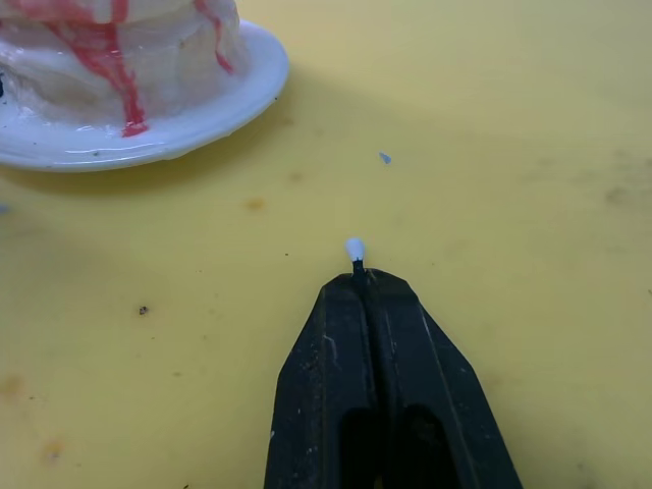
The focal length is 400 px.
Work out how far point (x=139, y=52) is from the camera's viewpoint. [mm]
115
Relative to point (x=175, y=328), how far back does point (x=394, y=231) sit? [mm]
23
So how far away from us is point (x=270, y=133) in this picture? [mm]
153
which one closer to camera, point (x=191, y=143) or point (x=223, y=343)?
point (x=223, y=343)
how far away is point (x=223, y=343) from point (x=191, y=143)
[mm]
65
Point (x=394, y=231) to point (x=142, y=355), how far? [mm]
75
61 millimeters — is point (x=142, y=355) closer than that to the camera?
No.
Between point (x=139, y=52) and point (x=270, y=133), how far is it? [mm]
52
